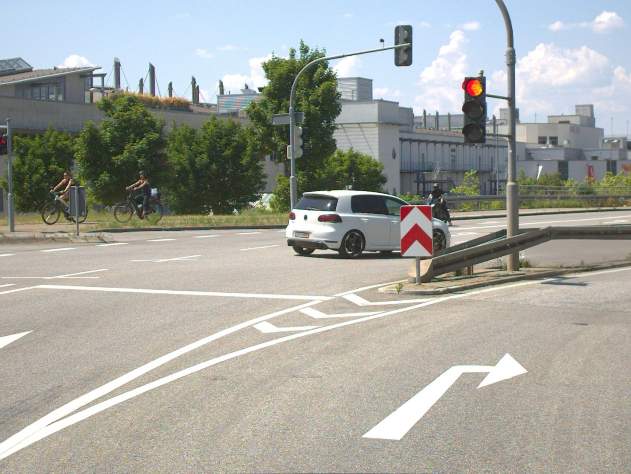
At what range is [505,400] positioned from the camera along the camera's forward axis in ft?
33.6

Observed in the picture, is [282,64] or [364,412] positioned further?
[282,64]

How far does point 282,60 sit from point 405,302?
46.1 m

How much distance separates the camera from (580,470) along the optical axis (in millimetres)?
7749

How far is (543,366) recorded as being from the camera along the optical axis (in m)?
12.3

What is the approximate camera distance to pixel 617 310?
1830 centimetres

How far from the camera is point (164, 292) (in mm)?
18940

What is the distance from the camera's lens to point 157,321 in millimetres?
14922

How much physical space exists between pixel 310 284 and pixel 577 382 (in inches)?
388

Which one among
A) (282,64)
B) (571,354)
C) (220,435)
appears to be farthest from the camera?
(282,64)

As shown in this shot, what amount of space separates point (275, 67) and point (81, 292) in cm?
4583

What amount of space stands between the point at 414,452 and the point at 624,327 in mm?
8384

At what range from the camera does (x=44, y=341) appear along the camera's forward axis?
12970 millimetres

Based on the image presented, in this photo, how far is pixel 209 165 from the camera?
78252mm

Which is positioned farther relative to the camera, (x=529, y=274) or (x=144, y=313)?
(x=529, y=274)

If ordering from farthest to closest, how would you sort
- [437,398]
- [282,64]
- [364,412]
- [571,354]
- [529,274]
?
[282,64] > [529,274] > [571,354] > [437,398] > [364,412]

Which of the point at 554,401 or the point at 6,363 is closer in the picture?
the point at 554,401

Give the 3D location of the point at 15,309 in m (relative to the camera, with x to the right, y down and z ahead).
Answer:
(-3.49, 0.84, 15.76)

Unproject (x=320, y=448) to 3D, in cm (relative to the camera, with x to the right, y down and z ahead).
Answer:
(3, 126, 814)

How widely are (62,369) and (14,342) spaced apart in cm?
187

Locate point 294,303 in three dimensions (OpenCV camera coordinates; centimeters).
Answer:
(-28, 86, 1763)

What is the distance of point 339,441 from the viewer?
8504mm

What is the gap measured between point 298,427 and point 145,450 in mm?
1231
